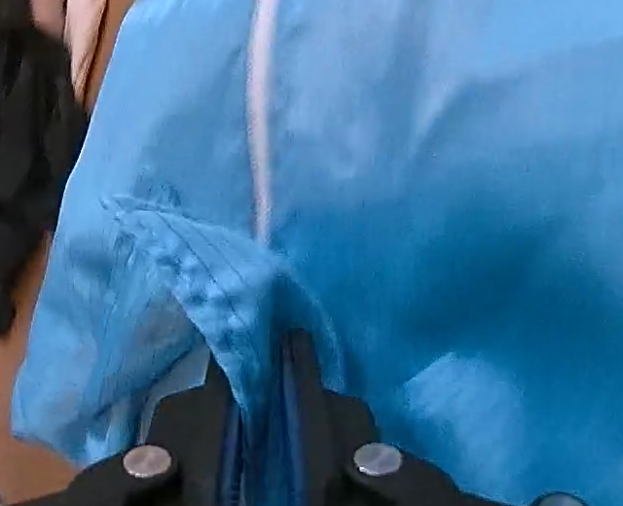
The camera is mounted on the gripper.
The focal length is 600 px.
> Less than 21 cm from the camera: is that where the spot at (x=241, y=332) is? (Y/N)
Y
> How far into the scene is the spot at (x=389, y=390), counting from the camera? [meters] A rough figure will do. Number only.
0.13
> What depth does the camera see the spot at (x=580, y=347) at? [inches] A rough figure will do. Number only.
4
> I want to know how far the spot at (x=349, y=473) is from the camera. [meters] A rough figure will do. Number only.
0.08
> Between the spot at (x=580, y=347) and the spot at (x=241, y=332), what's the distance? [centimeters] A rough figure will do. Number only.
7
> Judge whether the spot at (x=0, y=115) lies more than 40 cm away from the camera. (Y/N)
Y
